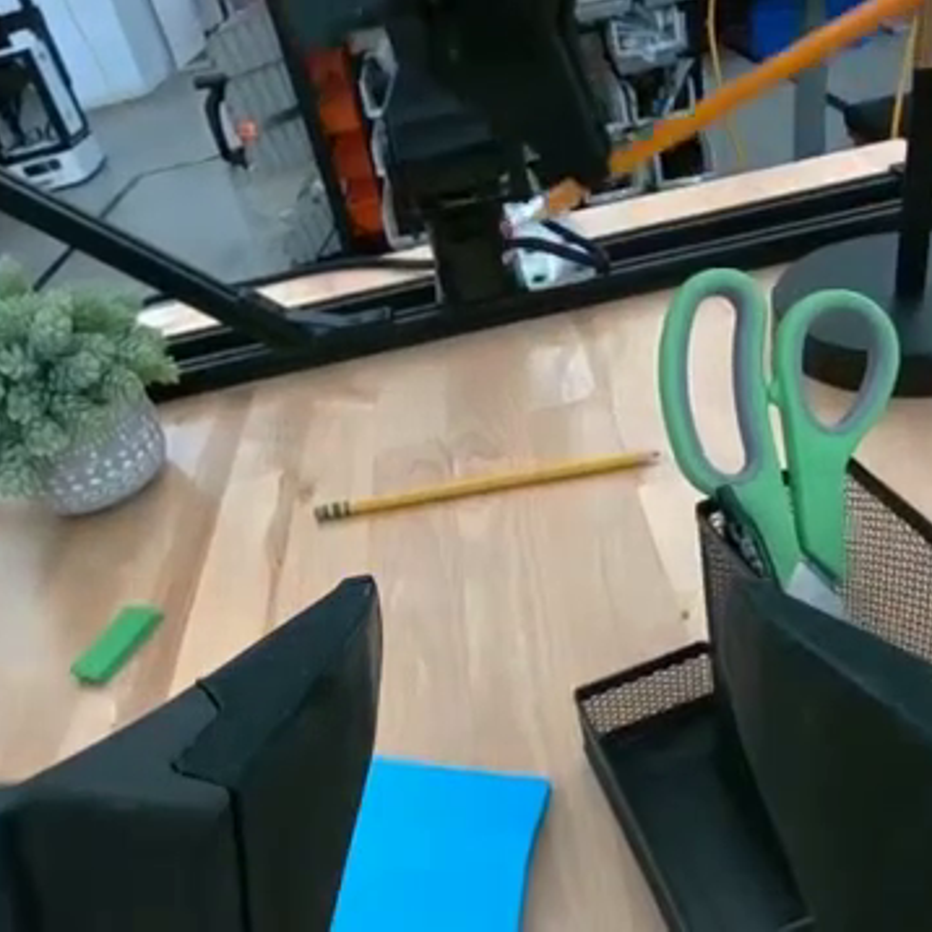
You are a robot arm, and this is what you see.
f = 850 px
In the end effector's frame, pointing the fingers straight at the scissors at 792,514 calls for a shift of 8.7 centimeters right and 4.7 centimeters down.
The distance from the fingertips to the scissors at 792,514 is 17.1 centimeters.
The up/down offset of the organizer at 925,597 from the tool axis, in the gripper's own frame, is 6.5 centimeters down.
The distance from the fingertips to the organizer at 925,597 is 18.4 centimeters.
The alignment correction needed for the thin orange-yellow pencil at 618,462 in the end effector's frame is 6.8 centimeters right and 9.8 centimeters down.
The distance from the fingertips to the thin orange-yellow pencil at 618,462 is 34.7 centimeters.
